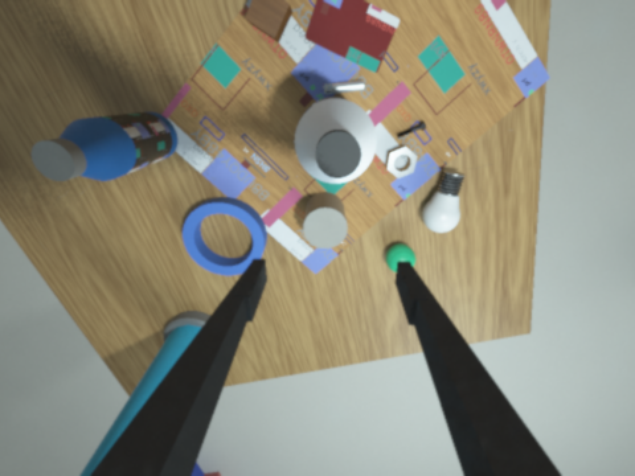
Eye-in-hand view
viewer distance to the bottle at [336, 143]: 20 cm
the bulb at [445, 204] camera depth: 36 cm
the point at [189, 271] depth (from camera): 45 cm
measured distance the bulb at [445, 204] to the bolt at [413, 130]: 9 cm
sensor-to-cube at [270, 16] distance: 29 cm
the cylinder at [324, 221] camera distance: 35 cm
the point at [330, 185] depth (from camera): 39 cm
